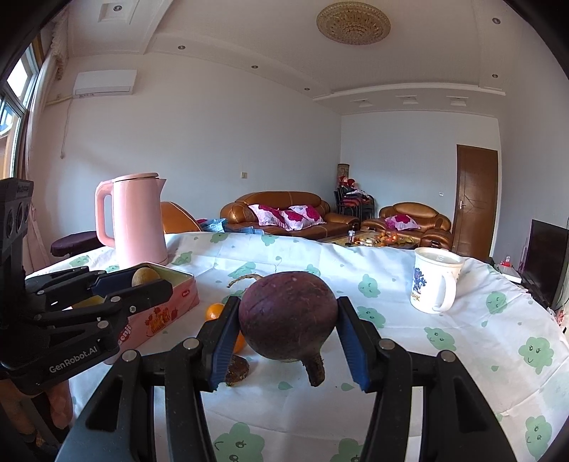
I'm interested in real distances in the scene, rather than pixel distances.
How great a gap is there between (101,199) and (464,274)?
33.64 inches

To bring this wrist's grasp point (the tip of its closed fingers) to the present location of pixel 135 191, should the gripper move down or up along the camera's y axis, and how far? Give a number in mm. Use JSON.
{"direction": "up", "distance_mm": 154}

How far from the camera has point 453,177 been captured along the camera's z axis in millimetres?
2975

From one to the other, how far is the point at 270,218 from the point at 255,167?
1035 millimetres

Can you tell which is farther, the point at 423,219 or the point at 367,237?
the point at 423,219

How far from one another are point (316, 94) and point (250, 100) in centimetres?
146.3

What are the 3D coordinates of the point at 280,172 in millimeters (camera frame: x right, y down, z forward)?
(-115, -1190, 3461)

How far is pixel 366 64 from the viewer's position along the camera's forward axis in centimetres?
222.9

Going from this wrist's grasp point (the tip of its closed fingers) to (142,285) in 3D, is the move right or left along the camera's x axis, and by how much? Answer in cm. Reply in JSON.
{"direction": "left", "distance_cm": 10.1}

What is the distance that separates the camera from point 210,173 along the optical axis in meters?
2.642

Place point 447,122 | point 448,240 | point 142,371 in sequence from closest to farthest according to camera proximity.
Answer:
point 142,371, point 448,240, point 447,122

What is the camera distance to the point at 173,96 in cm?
198.8

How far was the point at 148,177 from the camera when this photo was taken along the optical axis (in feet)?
1.334

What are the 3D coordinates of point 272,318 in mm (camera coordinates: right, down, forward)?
(-6, 32, 91)

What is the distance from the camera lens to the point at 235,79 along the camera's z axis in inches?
98.34

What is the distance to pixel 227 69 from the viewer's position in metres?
2.351

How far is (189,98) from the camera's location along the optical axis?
215.1cm

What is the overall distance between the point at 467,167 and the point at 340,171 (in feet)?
9.090

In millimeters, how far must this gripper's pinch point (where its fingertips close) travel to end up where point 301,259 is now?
348

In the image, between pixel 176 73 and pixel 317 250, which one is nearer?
pixel 317 250

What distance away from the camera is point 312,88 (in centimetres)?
321.7

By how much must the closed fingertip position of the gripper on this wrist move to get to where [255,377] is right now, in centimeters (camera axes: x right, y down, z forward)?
(-3.4, 10.0, 6.5)

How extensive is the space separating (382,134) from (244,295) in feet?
15.683

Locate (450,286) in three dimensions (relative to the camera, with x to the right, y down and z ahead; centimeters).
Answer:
(24.2, 6.1, 25.3)

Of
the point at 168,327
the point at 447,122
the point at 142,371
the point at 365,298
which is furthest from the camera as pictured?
the point at 447,122

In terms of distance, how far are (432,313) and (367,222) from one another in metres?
3.325

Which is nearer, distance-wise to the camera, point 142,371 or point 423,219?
point 142,371
